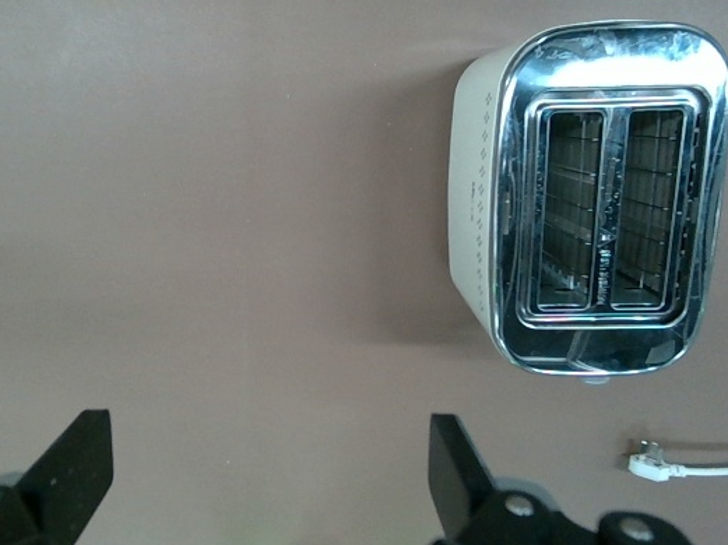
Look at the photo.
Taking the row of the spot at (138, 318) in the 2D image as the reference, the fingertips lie below it.
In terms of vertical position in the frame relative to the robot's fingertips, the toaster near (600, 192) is further up.
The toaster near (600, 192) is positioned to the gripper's right.
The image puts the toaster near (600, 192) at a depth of 379 mm.
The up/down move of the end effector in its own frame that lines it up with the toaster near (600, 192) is 60 mm up.
